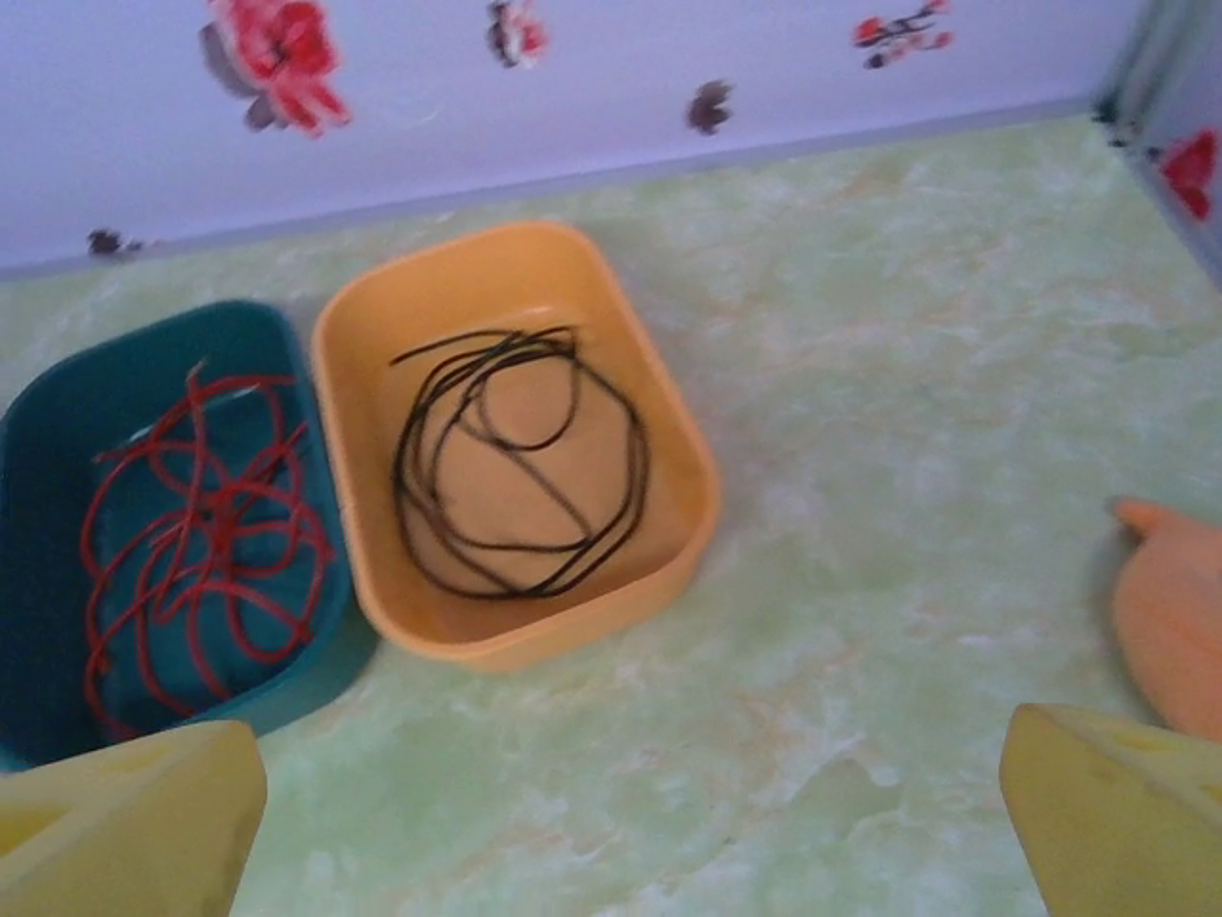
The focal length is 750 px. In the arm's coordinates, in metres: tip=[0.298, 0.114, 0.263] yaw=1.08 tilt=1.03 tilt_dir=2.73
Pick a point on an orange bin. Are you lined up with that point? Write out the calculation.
Orange bin: pixel (527, 277)
Going straight down, the gripper lands at: (711, 893)
Gap right in the picture ≈ -0.083 m
Gap up in the picture ≈ 0.325 m
Picture right, in the arm's axes = (cos(yaw), sin(yaw)) = (cos(1.08), sin(1.08)) = (0.471, 0.882)
Picture up, in the arm's axes = (-sin(yaw), cos(yaw)) = (-0.882, 0.471)
Move = gap right × picture right + gap up × picture up = -0.083 × (0.471, 0.882) + 0.325 × (-0.882, 0.471) = (-0.326, 0.080) m
New position = tip + move = (0.298, 0.114) + (-0.326, 0.080) = (-0.028, 0.194) m
Distance to move = √((-0.326)² + 0.080²) = 0.336 m
Lined up (within 0.02 m)? 0.336 ≥ 0.02, so no
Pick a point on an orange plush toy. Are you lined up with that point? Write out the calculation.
Orange plush toy: pixel (1169, 591)
Going straight down, the gripper lands at: (711, 893)
Gap right in the picture ≈ 0.200 m
Gap up in the picture ≈ 0.103 m
Picture right, in the arm's axes = (cos(yaw), sin(yaw)) = (cos(1.08), sin(1.08)) = (0.471, 0.882)
Picture up, in the arm's axes = (-sin(yaw), cos(yaw)) = (-0.882, 0.471)
Move = gap right × picture right + gap up × picture up = 0.200 × (0.471, 0.882) + 0.103 × (-0.882, 0.471) = (0.003, 0.225) m
New position = tip + move = (0.298, 0.114) + (0.003, 0.225) = (0.301, 0.339) m
Distance to move = √(0.003² + 0.225²) = 0.225 m
Lined up (within 0.02 m)? 0.225 ≥ 0.02, so no
